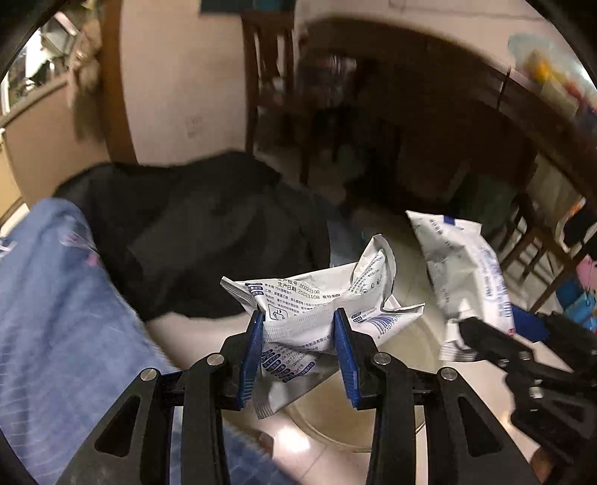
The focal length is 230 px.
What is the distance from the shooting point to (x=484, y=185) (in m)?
0.647

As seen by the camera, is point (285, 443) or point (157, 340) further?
point (157, 340)

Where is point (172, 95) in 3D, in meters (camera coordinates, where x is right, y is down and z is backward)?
(-0.515, -0.614, -0.700)

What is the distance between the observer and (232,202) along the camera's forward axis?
0.704m

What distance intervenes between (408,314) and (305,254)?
52.5 cm

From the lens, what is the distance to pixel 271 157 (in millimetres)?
1333

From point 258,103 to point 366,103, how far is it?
0.815m

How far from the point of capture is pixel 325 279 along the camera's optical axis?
0.462 feet

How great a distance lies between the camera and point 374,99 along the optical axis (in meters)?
0.438

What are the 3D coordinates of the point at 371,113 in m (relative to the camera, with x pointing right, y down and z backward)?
(0.173, -0.309, -0.469)

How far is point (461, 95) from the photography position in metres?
0.278

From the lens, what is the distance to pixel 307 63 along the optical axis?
1064 mm

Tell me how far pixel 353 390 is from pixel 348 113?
1304 mm

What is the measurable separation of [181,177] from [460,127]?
0.929 m

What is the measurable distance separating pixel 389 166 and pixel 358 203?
9.06 inches

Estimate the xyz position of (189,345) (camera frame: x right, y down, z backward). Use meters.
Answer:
(-0.309, 0.286, -0.549)

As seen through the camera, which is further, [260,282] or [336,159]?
[336,159]

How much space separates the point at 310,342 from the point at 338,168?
1284mm

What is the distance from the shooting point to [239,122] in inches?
43.93

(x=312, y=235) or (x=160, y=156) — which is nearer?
(x=312, y=235)

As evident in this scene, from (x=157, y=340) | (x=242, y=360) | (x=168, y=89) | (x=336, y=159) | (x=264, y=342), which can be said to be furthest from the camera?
(x=336, y=159)

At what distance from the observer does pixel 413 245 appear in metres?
0.914

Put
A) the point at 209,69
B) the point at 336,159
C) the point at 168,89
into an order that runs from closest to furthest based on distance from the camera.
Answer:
1. the point at 168,89
2. the point at 209,69
3. the point at 336,159
